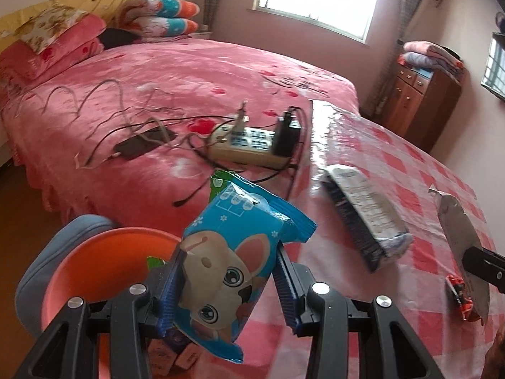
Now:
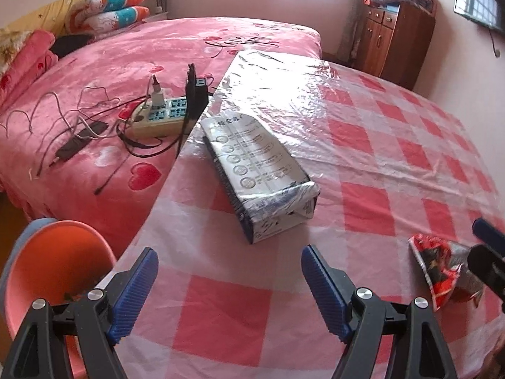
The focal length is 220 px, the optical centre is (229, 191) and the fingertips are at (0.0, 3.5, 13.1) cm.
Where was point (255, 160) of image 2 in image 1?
[375, 212]
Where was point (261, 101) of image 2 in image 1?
[349, 158]
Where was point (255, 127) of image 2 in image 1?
[368, 185]
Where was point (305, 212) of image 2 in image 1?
[401, 253]
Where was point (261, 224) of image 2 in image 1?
[386, 258]
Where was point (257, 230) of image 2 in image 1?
[381, 263]
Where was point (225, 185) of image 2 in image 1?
[351, 227]
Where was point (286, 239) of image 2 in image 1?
[386, 270]
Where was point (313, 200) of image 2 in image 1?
[408, 245]
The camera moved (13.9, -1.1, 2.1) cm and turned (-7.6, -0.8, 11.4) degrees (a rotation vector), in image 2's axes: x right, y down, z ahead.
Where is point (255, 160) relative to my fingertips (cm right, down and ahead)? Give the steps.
Same point in image 1: (375, 212)
Lens distortion: too large to triangulate
Estimated depth ≈ 17.5 cm
Right of the camera = (x - centre x) * depth / focal length = (255 - 229) * 17.5 / 220 = 2.1 cm
Down from the camera = (y - centre y) * depth / focal length = (160 - 191) * 17.5 / 220 = -2.5 cm
Offset = (right, down, depth) - fingertips = (2.1, -2.5, 17.5) - (0.0, 3.5, 13.1) = (2.1, -6.0, 4.4) cm
Between the fingers? no
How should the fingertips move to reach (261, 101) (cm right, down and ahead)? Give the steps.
Same point in image 1: (349, 158)
Lens distortion: too large to triangulate
Estimated depth ≈ 28.0 cm
Right of the camera ≈ 4.4 cm
Down from the camera ≈ -12.3 cm
Offset = (right, down, depth) - fingertips = (4.4, -12.3, 28.0) - (0.0, 3.5, 13.1) = (4.4, -15.8, 14.9) cm
Between the fingers? no
